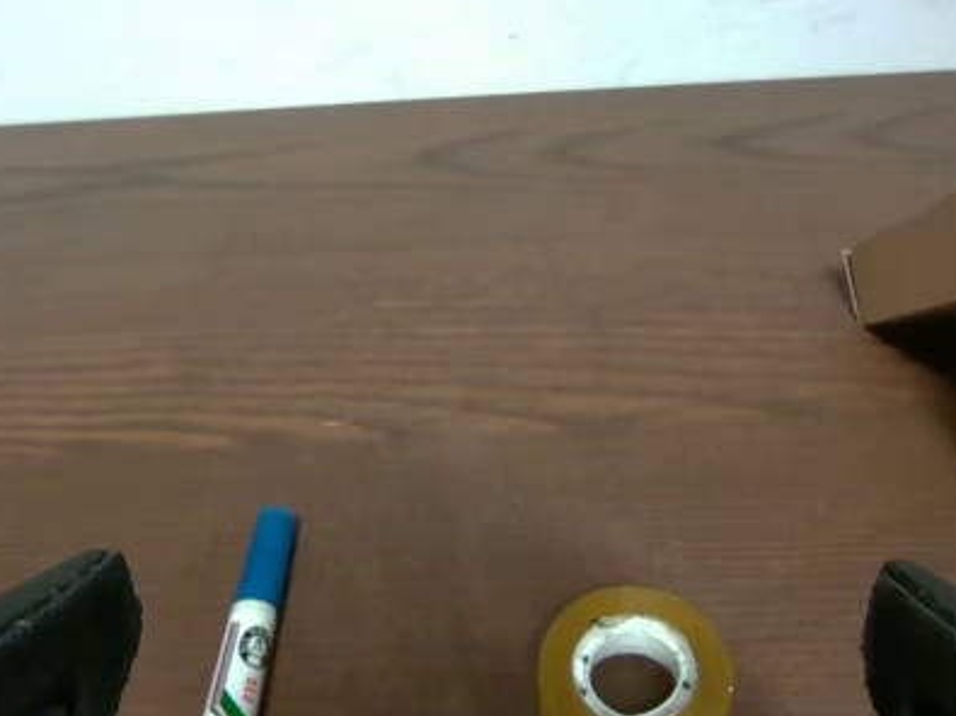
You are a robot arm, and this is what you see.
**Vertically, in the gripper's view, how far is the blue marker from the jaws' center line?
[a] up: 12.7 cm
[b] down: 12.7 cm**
[b] down: 12.7 cm

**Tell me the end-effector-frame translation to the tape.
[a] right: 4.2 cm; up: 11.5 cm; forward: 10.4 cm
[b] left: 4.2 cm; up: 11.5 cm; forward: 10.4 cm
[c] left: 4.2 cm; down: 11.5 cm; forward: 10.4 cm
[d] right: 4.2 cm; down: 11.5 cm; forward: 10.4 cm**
[d] right: 4.2 cm; down: 11.5 cm; forward: 10.4 cm

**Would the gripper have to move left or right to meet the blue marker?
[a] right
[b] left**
[b] left

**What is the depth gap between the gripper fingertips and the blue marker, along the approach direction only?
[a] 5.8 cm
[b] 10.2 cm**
[b] 10.2 cm

